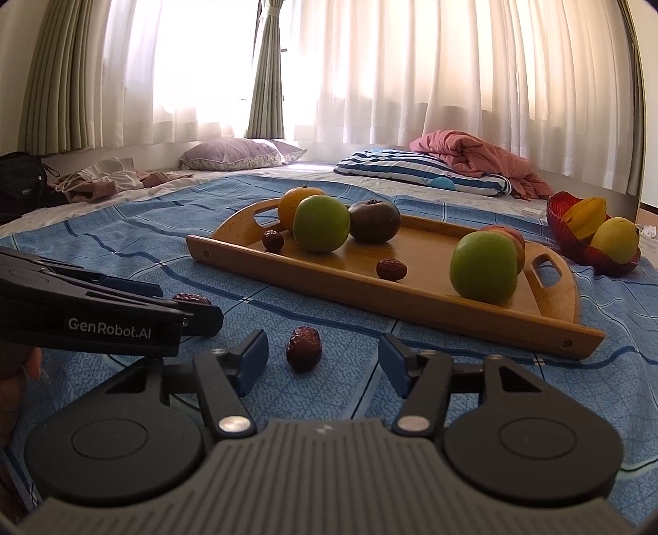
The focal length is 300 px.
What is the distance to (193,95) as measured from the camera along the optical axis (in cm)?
128.7

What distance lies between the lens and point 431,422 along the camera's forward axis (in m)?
0.056

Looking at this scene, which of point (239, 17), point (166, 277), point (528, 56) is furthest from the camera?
point (239, 17)

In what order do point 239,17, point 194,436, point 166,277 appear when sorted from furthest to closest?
point 239,17 > point 166,277 > point 194,436

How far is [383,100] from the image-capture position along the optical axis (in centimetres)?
155.5

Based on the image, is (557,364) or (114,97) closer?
(557,364)

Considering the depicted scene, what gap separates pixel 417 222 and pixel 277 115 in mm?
1569

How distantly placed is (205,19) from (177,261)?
1655 mm

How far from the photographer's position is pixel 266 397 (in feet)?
0.456

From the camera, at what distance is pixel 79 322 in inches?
3.16

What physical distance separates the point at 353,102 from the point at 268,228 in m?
1.537

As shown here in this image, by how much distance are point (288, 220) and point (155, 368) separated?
0.286m

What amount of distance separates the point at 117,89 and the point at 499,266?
1348 mm

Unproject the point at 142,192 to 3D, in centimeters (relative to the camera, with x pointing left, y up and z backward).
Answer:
(46.1, 17.5, -66.1)

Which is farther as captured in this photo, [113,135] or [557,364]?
[113,135]

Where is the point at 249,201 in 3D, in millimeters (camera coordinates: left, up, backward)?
(134, 105, -522)

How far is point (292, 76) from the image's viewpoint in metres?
1.664

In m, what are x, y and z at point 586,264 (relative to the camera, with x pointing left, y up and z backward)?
(-0.409, -0.004, -0.351)

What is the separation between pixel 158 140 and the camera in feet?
3.828

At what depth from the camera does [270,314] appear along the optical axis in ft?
0.695

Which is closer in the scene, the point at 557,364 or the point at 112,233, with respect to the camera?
the point at 557,364

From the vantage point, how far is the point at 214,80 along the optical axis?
4.606ft

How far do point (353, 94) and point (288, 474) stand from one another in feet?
6.078
